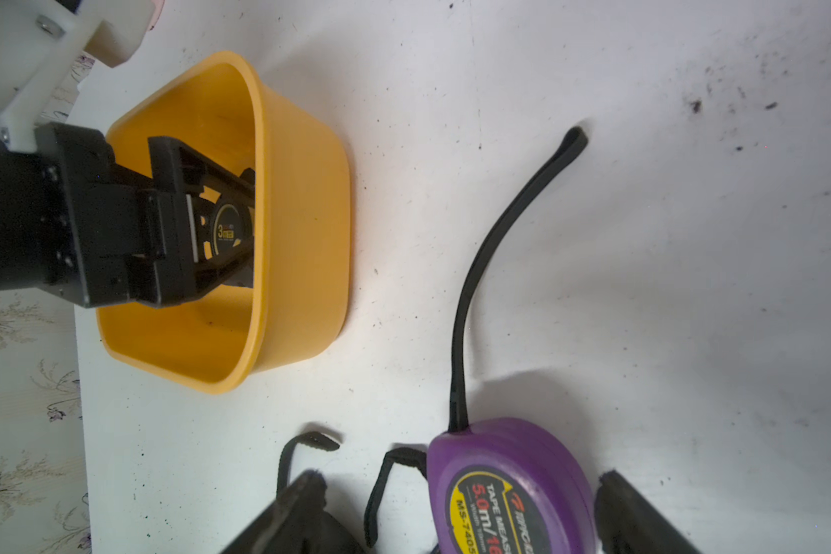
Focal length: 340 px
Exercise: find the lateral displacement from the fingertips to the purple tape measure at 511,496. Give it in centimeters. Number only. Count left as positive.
-2.1

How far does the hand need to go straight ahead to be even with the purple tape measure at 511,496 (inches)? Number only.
0.7

